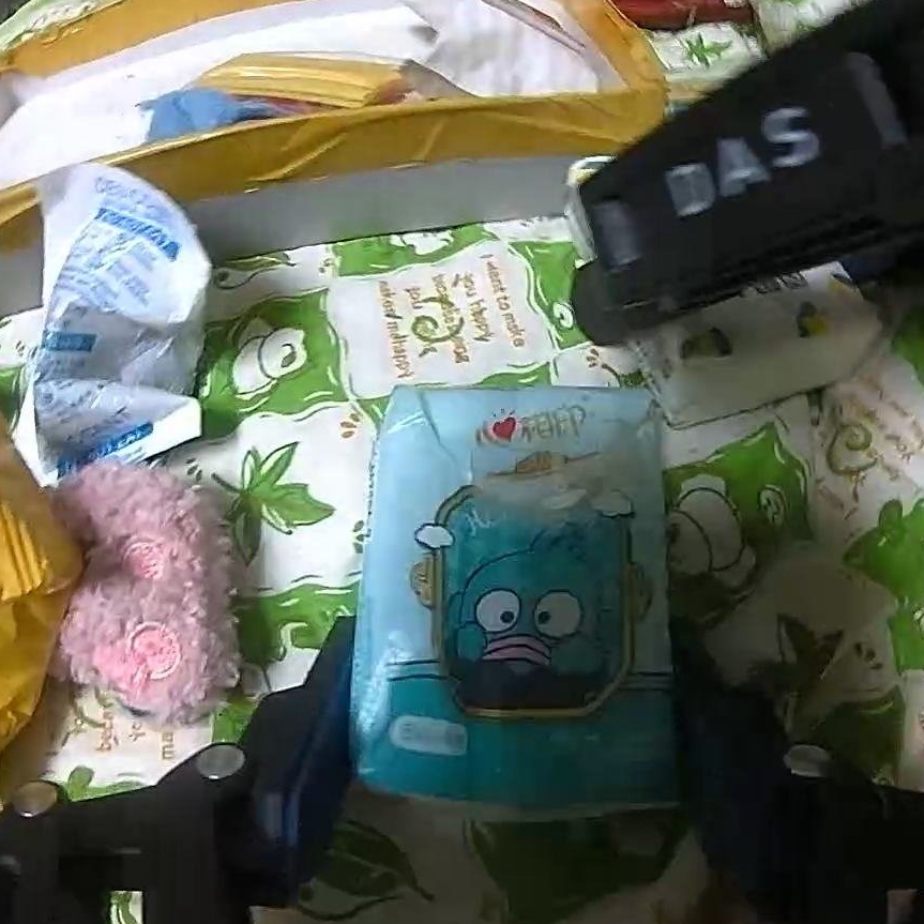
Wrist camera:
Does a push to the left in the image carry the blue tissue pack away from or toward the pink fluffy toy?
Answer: toward
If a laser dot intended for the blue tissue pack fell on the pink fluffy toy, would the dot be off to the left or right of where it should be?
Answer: left
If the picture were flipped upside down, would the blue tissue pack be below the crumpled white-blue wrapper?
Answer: no
